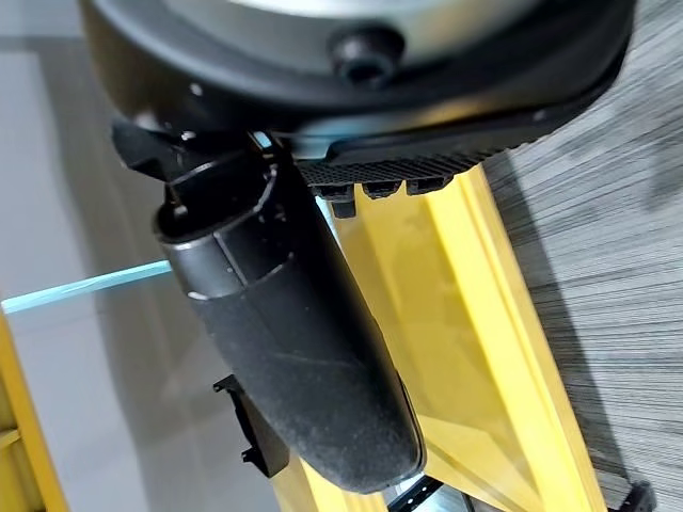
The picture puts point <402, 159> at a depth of 7 cm.
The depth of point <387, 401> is 7 cm.
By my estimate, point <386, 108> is 5 cm from the camera.
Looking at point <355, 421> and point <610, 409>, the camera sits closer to point <355, 421>.
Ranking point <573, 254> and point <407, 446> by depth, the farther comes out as point <573, 254>.
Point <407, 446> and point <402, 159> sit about 7 cm from each other.
